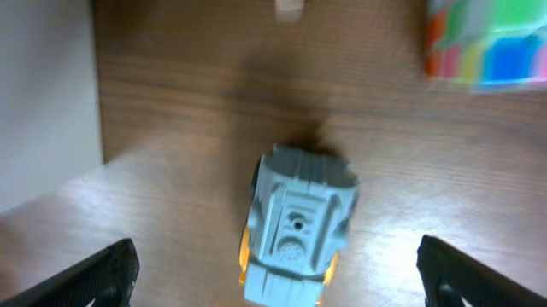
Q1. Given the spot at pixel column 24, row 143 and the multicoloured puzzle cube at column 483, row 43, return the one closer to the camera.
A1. multicoloured puzzle cube at column 483, row 43

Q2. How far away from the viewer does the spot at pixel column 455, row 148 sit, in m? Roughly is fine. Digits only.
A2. 0.17

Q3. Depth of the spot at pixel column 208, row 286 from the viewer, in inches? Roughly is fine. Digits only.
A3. 9

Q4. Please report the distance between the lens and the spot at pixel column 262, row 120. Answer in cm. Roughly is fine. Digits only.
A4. 19

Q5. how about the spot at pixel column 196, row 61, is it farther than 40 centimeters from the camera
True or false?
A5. false

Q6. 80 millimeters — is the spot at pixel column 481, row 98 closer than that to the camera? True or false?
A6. false

